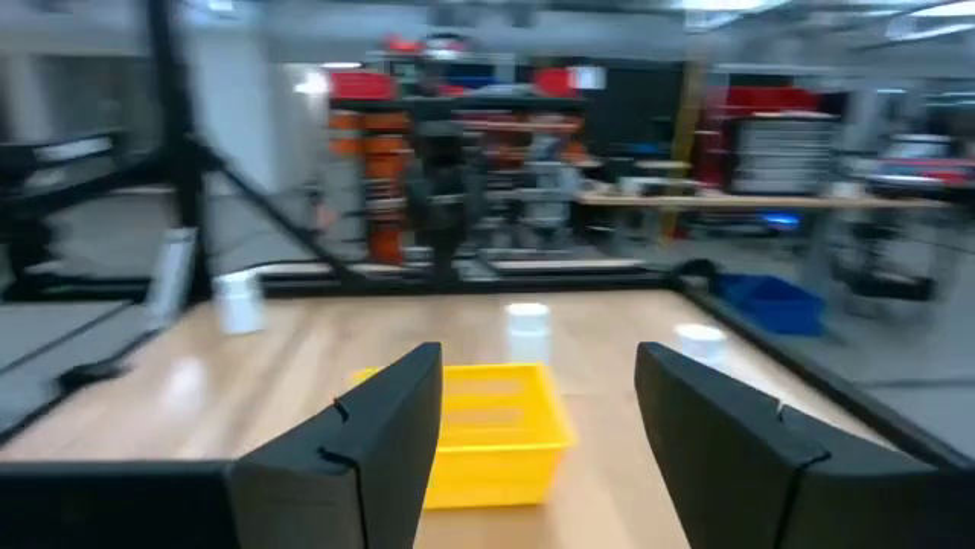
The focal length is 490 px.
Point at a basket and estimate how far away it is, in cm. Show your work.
Position in the image: (474, 427)
Edge pixels: (498, 363), (498, 507)
Size in the image = 507 - 363 = 144 px
Actual size ≈ 11.1 cm
Distance from the camera = focal length * actual size / size in the image = 490 * 11.1 / 144 = 37.8 cm
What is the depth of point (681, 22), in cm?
489.7
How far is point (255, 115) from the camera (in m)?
4.59
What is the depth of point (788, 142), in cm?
247.5
